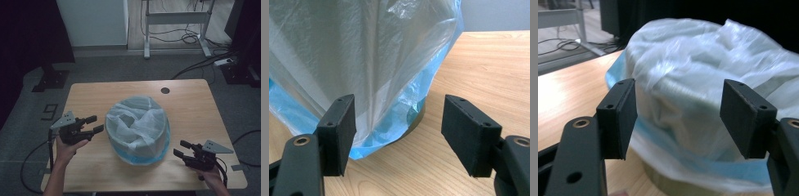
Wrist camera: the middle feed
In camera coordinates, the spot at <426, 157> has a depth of 0.200 m.
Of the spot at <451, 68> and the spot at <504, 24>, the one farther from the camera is the spot at <504, 24>.
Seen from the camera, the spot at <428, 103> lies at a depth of 0.284 m.
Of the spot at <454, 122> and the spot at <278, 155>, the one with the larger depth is the spot at <278, 155>.
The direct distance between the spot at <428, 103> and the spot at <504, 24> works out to 1.714 m.
